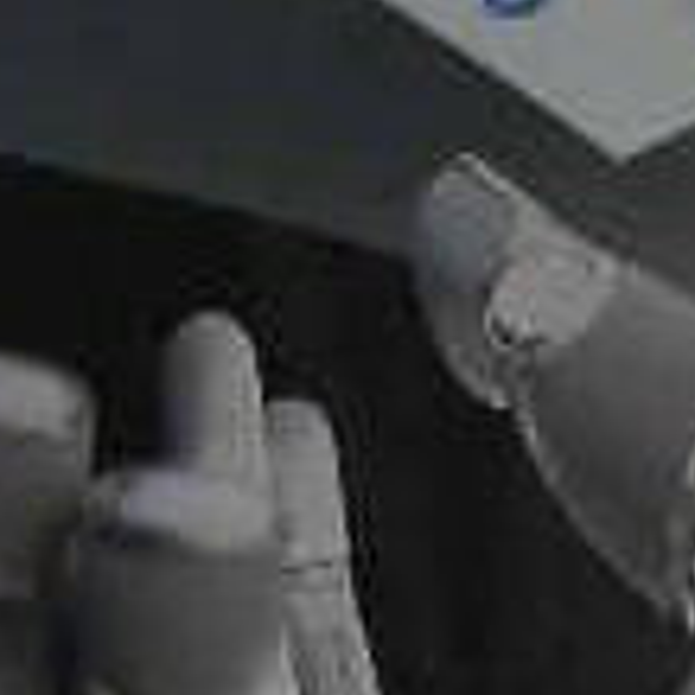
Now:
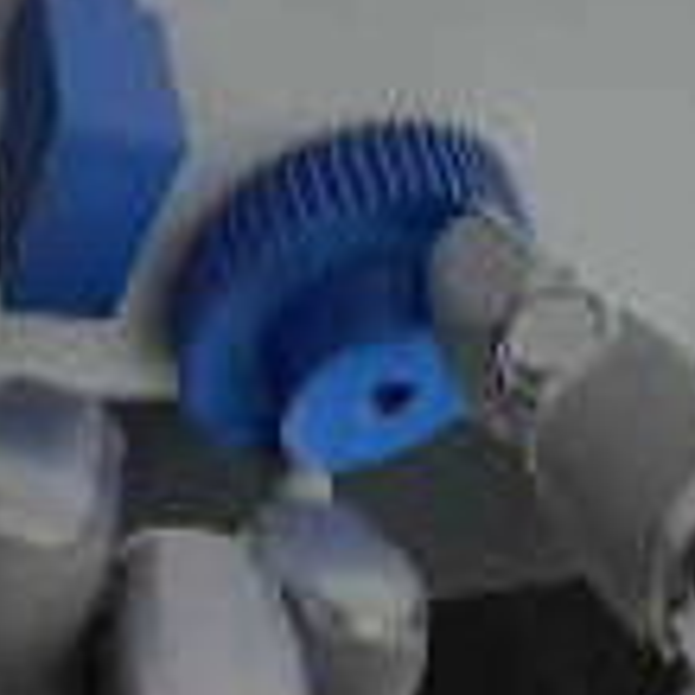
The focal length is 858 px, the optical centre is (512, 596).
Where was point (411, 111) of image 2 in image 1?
out of view
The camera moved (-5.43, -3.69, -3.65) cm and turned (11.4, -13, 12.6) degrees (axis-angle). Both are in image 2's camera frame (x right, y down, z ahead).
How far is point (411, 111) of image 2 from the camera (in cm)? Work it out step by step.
Match in image 1: out of view, so can't triangulate
Estimated depth ≈ 11.3 cm
